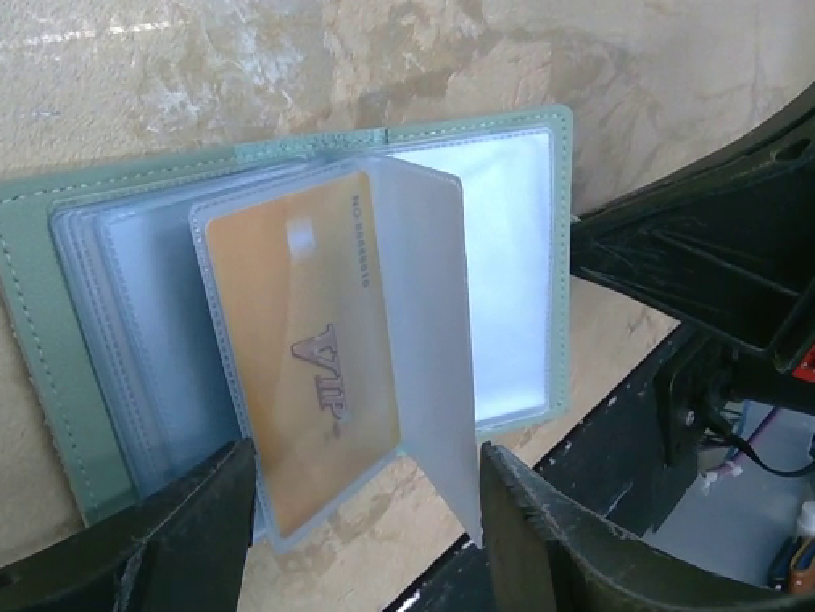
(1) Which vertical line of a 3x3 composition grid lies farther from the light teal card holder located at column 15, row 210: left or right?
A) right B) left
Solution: A
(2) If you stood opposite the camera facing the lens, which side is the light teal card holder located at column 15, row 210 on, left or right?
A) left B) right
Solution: B
